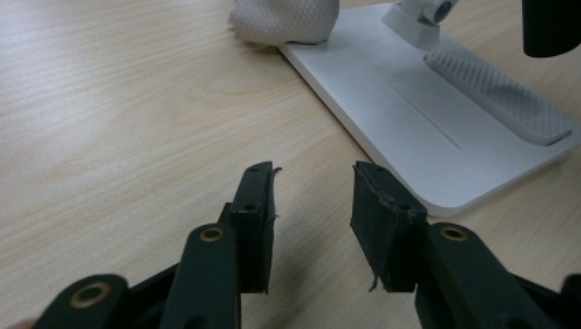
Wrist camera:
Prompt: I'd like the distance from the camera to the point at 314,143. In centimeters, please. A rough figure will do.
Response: approximately 16 centimeters

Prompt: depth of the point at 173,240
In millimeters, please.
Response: approximately 114 millimeters

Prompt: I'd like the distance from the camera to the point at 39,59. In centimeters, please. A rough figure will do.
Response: approximately 17 centimeters

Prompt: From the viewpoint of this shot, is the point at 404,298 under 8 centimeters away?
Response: no

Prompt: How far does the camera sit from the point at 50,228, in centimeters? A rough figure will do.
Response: approximately 11 centimeters

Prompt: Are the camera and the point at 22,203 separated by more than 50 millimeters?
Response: yes

